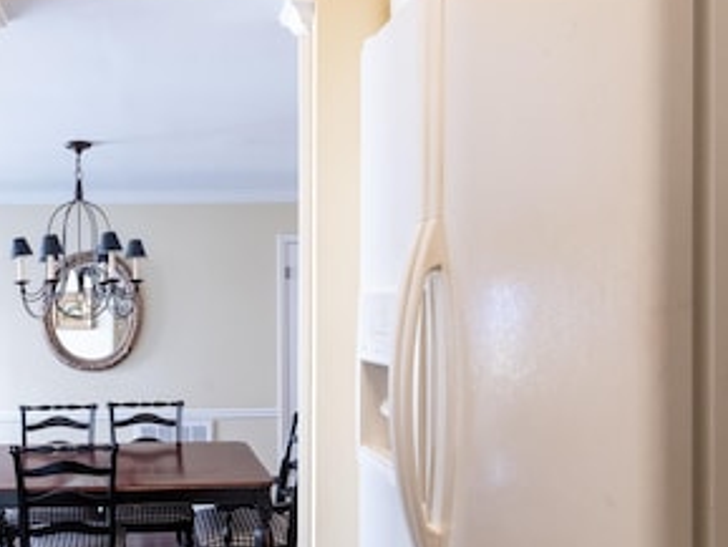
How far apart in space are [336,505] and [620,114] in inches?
58.7

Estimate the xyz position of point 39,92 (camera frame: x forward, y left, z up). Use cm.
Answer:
(325, 145, 82)

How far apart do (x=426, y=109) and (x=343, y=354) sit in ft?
3.09

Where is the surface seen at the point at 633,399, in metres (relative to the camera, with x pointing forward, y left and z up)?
(0.88, -0.27, -0.13)

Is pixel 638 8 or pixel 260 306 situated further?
pixel 260 306

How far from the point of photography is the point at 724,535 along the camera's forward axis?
87 centimetres

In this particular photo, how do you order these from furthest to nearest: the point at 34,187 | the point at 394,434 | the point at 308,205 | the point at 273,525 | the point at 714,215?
1. the point at 34,187
2. the point at 273,525
3. the point at 308,205
4. the point at 394,434
5. the point at 714,215

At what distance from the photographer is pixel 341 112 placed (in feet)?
7.06

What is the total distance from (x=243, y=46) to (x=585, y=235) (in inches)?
85.1

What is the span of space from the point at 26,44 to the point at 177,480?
184cm

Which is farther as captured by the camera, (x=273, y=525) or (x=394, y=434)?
(x=273, y=525)

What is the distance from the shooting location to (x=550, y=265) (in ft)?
3.30

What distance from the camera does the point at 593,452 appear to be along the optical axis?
93 centimetres

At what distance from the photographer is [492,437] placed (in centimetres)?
113

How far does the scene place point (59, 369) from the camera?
227 inches

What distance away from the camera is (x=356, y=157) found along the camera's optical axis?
7.07 feet

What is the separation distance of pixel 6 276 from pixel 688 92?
577 centimetres

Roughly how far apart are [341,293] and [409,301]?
86cm

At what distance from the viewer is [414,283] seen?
129 centimetres

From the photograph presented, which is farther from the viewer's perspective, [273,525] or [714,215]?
[273,525]

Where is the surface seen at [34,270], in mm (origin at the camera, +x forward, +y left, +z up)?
(5751, 2619, 24)

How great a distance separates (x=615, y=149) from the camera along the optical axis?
2.96 feet

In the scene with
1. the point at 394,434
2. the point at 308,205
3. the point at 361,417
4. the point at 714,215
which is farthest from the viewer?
the point at 308,205
